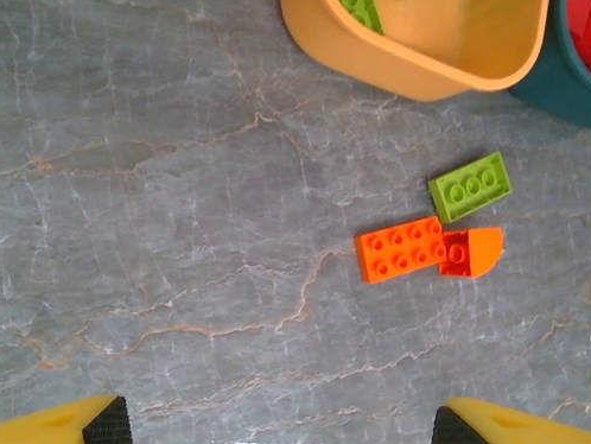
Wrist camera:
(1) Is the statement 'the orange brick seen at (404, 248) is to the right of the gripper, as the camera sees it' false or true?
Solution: True.
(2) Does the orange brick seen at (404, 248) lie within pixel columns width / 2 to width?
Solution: Yes.
